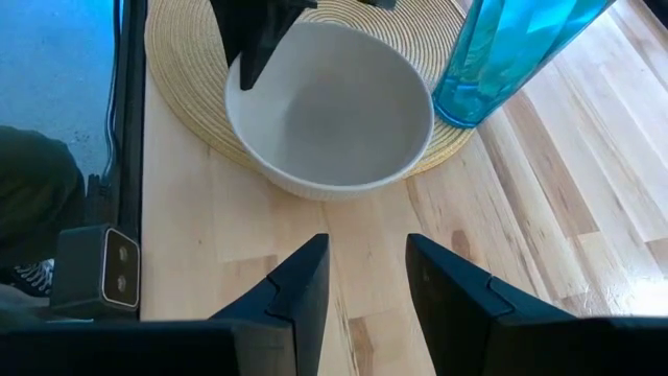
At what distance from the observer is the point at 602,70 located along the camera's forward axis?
0.44 metres

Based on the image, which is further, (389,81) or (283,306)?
(389,81)

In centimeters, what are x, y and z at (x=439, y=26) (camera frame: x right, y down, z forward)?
(12.1, -19.7, 40.9)

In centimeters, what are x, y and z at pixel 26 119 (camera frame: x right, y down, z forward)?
(-105.8, -23.3, 112.9)

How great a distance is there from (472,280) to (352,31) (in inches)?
9.47

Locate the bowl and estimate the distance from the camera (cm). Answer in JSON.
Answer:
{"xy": [329, 116], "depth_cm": 30.0}

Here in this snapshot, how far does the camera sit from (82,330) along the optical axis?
0.114 ft

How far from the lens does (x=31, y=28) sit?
1.29 m

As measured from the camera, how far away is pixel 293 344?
0.06 metres

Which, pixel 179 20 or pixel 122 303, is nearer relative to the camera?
pixel 122 303

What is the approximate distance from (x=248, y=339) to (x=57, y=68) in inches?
65.11

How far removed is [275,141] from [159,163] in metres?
0.09

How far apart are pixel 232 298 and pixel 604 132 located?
0.43 metres

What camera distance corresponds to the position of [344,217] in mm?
281

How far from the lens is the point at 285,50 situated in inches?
10.43

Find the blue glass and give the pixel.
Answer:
(511, 52)

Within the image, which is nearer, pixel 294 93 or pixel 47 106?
pixel 294 93

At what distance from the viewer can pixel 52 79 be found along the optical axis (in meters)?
1.22

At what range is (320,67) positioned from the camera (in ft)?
0.93
